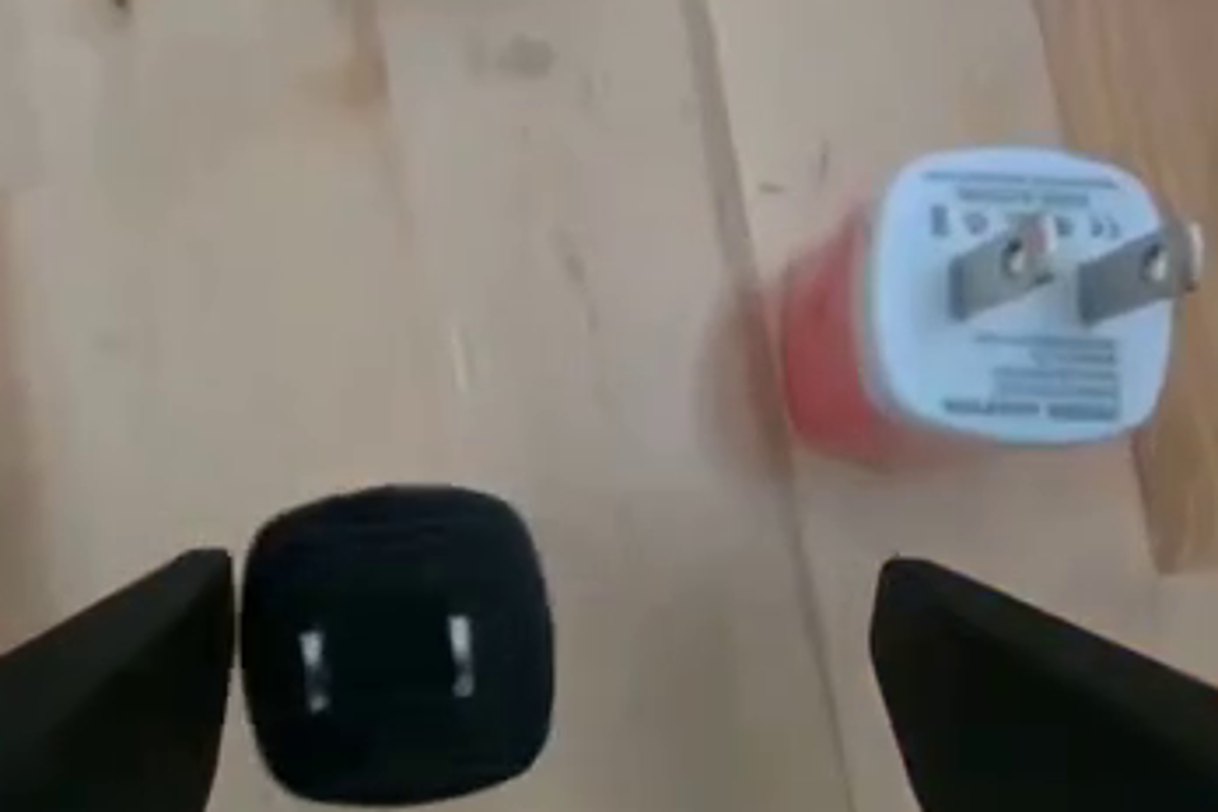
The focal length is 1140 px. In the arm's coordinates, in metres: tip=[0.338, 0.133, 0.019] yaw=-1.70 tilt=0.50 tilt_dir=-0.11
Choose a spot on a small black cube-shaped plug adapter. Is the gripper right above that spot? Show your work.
Small black cube-shaped plug adapter: at (397, 645)
Spot straight below the gripper: (565, 602)
Error right in the image ≈ -0.016 m
Error up in the image ≈ -0.004 m
Image right, in the arm's axes = (cos(yaw), sin(yaw)) = (cos(-1.70), sin(-1.70)) = (-0.129, -0.992)
Image up, in the arm's axes = (-sin(yaw), cos(yaw)) = (0.992, -0.129)
Move = error right × image right + error up × image up = -0.016 × (-0.129, -0.992) + (-0.004) × (0.992, -0.129) = (-0.002, 0.016) m
Target = tip + move = (0.338, 0.133) + (-0.002, 0.016) = (0.336, 0.149) m
Length of the move = √((-0.002)² + 0.016²) = 0.016 m
Lined up (within 0.02 m)? 0.016 < 0.02, so yes
